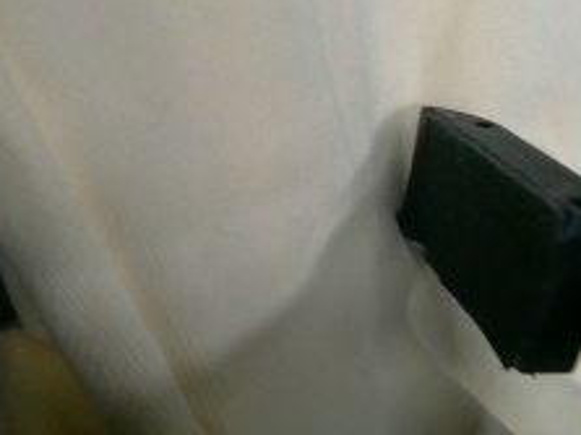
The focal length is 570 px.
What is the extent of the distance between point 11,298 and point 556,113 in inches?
4.91

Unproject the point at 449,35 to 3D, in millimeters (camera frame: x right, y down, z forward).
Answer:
(33, -38, 123)

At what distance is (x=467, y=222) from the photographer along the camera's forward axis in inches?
3.92

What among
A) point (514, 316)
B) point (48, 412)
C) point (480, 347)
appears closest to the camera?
point (48, 412)

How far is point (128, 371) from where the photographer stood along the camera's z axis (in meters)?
0.074

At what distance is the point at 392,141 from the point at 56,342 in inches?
2.85

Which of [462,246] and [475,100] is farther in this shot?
[475,100]

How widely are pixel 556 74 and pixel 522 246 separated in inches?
2.78

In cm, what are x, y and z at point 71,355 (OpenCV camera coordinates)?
(-2.9, 1.9, 7.3)

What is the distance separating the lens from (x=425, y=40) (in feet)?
0.391

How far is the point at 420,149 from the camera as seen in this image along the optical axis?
109 mm

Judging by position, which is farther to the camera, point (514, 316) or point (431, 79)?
point (431, 79)

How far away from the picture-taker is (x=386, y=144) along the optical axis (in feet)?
0.372

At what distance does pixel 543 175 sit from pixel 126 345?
0.066 meters

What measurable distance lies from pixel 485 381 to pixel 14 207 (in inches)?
3.63

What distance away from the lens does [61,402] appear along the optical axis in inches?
2.81

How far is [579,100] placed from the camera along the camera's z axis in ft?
0.477

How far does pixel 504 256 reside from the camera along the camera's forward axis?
93mm

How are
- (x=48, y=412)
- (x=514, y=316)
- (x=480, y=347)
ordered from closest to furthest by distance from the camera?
(x=48, y=412)
(x=514, y=316)
(x=480, y=347)

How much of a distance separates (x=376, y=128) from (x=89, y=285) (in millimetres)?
63

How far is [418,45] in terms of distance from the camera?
4.64 inches

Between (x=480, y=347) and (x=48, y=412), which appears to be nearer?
(x=48, y=412)

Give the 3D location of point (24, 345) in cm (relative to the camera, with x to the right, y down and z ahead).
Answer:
(-3.6, 1.8, 7.3)
